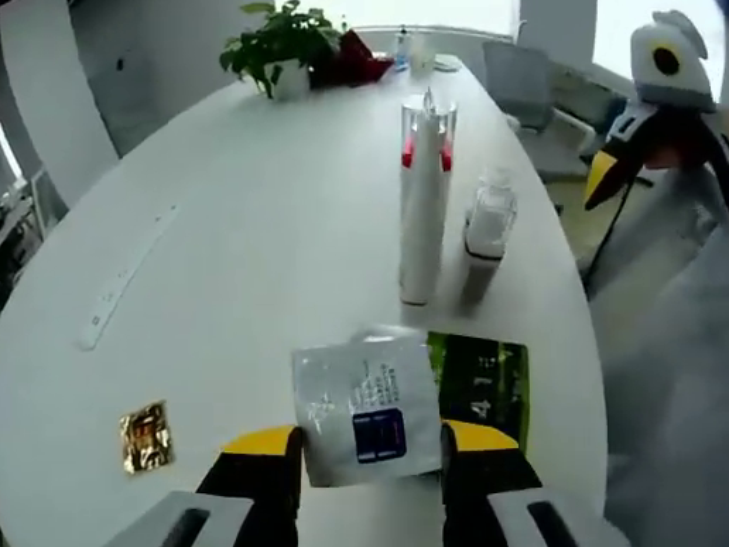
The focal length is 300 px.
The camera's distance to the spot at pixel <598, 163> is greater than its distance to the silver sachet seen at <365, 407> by 2 in.
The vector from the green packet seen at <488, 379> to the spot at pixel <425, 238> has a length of 5 in.
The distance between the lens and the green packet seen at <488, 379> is 9 in.
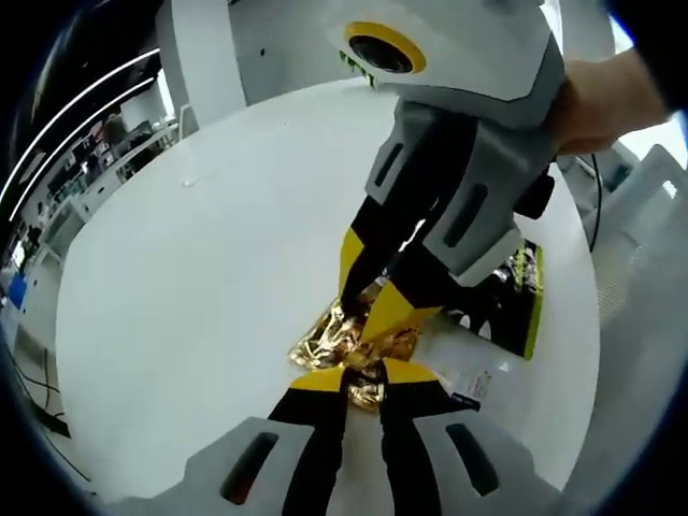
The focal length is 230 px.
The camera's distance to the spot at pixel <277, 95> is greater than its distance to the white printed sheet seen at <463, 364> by 92 in.
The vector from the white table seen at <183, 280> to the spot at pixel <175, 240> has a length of 3 in.
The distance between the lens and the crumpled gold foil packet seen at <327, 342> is 5 in.
